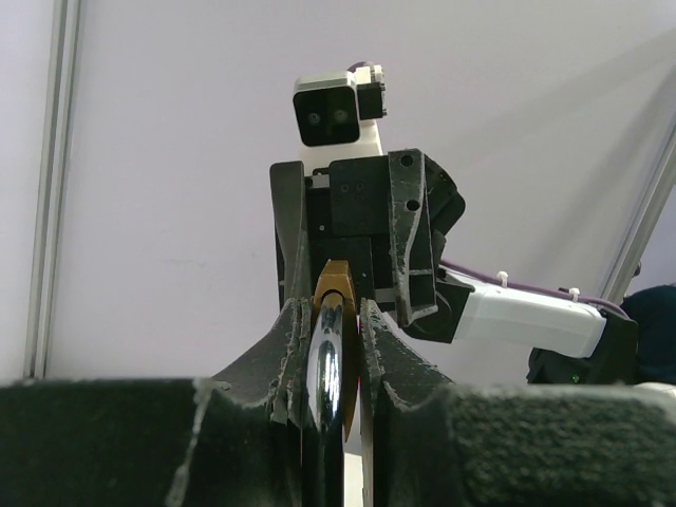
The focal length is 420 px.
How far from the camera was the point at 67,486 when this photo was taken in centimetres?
2.9

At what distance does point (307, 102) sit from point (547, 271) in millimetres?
636

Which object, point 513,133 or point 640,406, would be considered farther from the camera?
point 513,133

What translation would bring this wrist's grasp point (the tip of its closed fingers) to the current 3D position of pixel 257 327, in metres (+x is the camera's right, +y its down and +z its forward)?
(-0.155, 0.116, 0.640)

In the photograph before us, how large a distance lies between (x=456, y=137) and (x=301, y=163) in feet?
1.664

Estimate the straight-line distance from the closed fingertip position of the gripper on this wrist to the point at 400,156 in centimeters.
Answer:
13.6

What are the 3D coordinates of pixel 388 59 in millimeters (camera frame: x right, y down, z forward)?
(80, -321, 667)

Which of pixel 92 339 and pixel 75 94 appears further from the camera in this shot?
pixel 92 339

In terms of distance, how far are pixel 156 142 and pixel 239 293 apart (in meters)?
0.302

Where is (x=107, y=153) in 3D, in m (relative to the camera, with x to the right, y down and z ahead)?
(-0.404, -0.182, 0.717)

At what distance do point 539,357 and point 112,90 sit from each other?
76.7cm

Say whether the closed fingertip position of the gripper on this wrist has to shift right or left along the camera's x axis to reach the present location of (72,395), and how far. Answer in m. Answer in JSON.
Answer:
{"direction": "left", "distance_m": 0.022}

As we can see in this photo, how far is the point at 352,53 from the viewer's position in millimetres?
667

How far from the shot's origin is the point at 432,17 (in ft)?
2.135

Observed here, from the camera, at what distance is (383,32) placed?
658 millimetres

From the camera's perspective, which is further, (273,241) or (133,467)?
(273,241)

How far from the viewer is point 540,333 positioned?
421 millimetres

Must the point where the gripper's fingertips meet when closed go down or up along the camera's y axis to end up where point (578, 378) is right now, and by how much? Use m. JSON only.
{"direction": "down", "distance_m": 0.115}

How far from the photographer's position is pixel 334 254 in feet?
0.864

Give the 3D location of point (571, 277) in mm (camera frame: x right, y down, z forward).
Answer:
(425, 36, 749)

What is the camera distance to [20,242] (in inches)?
27.57

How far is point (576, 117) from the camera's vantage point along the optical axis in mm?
682

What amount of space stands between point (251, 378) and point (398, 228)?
167mm

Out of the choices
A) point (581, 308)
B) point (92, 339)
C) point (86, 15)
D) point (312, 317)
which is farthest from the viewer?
point (92, 339)

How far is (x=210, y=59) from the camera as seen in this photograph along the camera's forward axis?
0.675 m

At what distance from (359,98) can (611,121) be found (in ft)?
2.025

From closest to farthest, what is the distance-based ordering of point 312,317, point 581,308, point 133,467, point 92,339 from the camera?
point 133,467 → point 312,317 → point 581,308 → point 92,339
